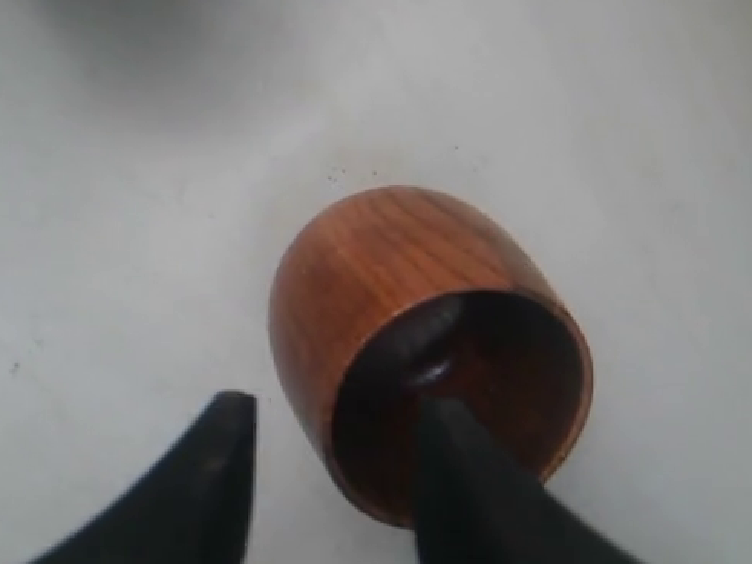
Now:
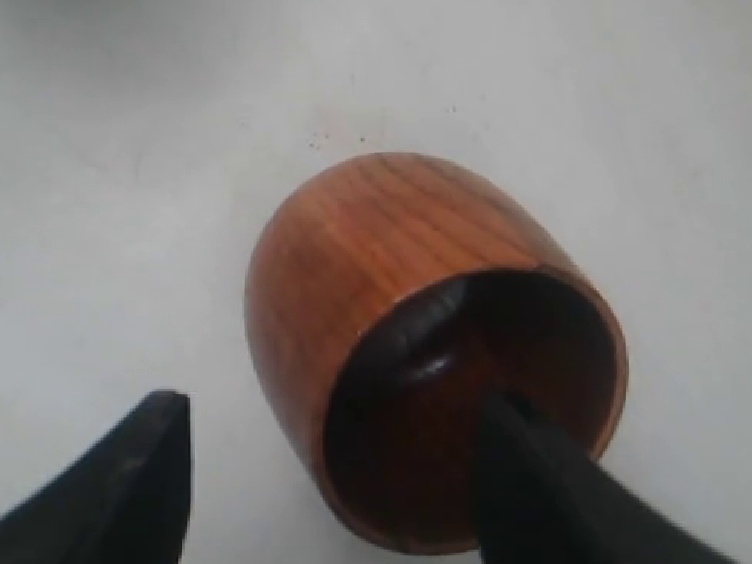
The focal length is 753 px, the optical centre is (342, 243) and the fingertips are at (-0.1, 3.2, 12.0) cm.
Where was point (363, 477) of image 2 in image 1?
[366, 461]
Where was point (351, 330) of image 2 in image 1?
[356, 338]
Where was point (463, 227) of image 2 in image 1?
[453, 254]
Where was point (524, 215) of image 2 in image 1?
[508, 243]
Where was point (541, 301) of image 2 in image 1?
[519, 317]
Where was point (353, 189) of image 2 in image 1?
[362, 218]
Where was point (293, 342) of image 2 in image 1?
[308, 346]
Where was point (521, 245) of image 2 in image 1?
[501, 270]
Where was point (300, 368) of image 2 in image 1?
[314, 369]
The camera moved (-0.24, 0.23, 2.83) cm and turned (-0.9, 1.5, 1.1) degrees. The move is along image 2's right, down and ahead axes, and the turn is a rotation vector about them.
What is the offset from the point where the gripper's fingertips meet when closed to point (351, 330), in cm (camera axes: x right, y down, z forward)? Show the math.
Match in image 1: (356, 338)
Lens distortion: small
Corrected for the turn = (356, 338) rotated by (0.9, -1.5, -1.1) degrees = (338, 326)
Parallax in x = 338 - 351 = -13 px
Pixels from centre = 338 - 342 = -4 px
Depth = (focal length * move right - pixels from centre * move ahead) / parallax = (753 * (-0.24) - (-4) * 2.83) / (-13) = (-180.72 - (-11.32)) / (-13) = -169.4 / (-13) = 13.0 cm
Right of the camera = (x - centre x) * depth / focal length = (351 - 342) * 13.0 / 753 = 0.2 cm
Down from the camera = (y - centre y) * depth / focal length = (330 - 243) * 13.0 / 753 = 1.5 cm
From the fingertips = (right, down, depth) - fingertips = (0.2, 1.5, 13.0) - (-0.1, 3.2, 12.0) = (0.3, -1.7, 1.0) cm
Between the fingers? no
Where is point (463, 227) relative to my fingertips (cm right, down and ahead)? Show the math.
Match in image 1: (453, 254)
Lens distortion: small
Corrected for the turn = (453, 254) rotated by (0.9, -1.5, -1.1) degrees = (433, 240)
Parallax in x = 433 - 463 = -30 px
Pixels from centre = 433 - 342 = 91 px
Depth = (focal length * move right - pixels from centre * move ahead) / parallax = (753 * (-0.24) - 91 * 2.83) / (-30) = (-180.72 - 257.53) / (-30) = -438.25 / (-30) = 14.6 cm
Right of the camera = (x - centre x) * depth / focal length = (463 - 342) * 14.6 / 753 = 2.3 cm
Down from the camera = (y - centre y) * depth / focal length = (227 - 243) * 14.6 / 753 = -0.3 cm
From the fingertips = (right, down, depth) - fingertips = (2.3, -0.3, 14.6) - (-0.1, 3.2, 12.0) = (2.4, -3.5, 2.6) cm
Between the fingers? no
